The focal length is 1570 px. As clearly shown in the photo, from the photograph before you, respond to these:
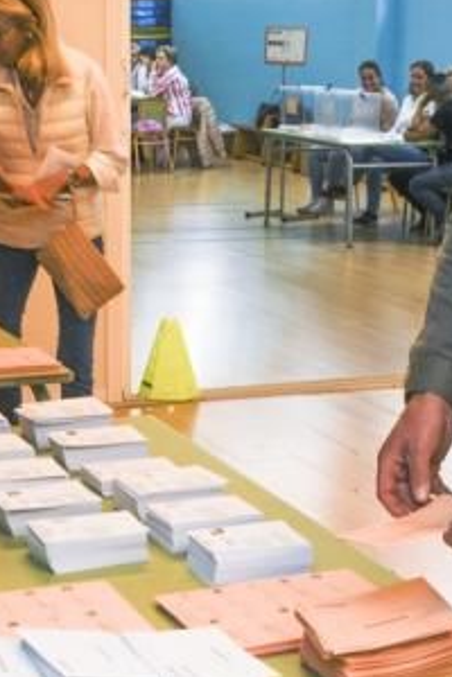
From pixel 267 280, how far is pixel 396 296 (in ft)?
2.83

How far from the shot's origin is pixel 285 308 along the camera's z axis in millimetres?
8294

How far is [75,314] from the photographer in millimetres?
4772

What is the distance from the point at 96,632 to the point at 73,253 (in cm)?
272

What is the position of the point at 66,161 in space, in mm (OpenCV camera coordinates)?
(-458, -510, 4594)

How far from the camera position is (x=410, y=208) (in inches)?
494

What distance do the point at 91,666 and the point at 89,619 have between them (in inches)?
10.8

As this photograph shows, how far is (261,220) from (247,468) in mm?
7223

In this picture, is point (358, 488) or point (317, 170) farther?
point (317, 170)

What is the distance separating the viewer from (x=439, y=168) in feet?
36.5

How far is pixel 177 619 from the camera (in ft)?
6.34

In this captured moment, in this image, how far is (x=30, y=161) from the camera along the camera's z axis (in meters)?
4.65

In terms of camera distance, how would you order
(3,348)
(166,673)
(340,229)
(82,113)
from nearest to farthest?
(166,673) → (3,348) → (82,113) → (340,229)

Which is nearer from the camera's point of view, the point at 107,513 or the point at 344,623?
the point at 344,623

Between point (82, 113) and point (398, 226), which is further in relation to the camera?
point (398, 226)

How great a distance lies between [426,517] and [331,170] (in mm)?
10523

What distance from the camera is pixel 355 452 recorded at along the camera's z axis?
17.9 feet

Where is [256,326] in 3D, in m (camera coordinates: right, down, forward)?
(0.15, -0.06, 7.75)

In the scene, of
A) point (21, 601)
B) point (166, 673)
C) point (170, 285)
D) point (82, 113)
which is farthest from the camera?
point (170, 285)

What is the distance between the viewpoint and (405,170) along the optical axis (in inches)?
450

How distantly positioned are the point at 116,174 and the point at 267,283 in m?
4.54

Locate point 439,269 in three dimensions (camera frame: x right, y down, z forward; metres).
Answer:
(0.29, -0.09, 2.12)

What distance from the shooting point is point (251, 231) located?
455 inches
